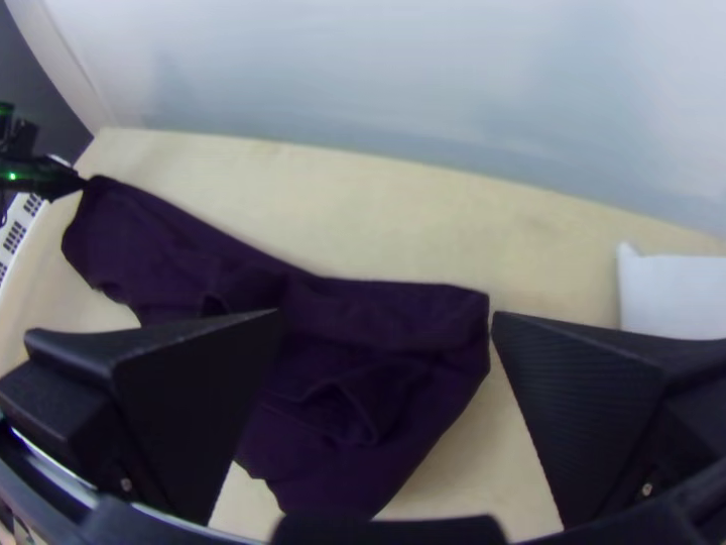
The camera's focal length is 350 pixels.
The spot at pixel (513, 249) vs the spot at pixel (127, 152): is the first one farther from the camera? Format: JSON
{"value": false}
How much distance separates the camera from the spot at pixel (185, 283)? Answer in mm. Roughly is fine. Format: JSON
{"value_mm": 265}
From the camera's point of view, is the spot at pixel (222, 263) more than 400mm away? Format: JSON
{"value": false}
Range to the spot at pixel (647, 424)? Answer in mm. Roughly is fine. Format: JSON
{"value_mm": 40}
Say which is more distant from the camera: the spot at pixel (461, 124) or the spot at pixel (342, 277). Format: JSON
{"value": "spot at pixel (461, 124)"}
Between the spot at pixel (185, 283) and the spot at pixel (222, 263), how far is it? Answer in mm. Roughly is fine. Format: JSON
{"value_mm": 40}
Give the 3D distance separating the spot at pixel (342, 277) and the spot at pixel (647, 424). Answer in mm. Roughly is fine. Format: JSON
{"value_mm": 252}
